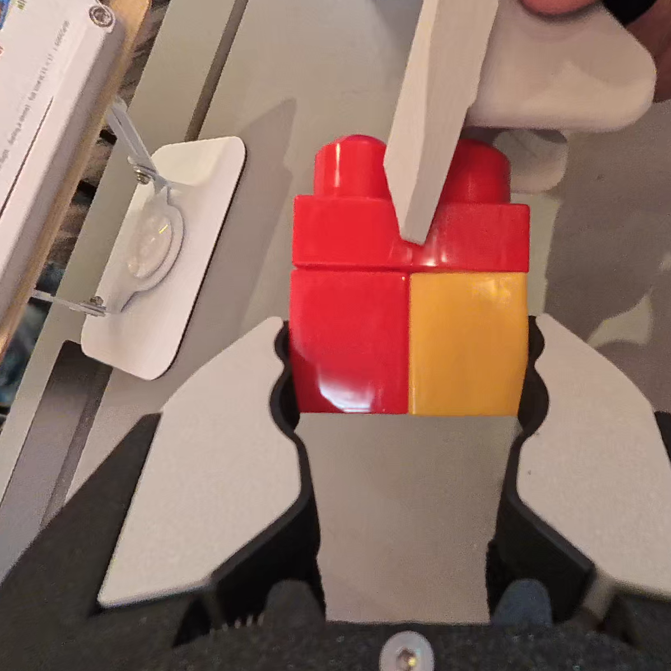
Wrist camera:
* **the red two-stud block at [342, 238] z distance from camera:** 4.6 inches.
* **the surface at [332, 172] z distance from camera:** 4.7 inches.
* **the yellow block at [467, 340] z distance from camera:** 4.4 inches.
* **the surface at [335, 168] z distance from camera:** 4.7 inches.
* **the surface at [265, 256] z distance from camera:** 14.3 inches.
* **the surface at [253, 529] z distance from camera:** 2.7 inches.
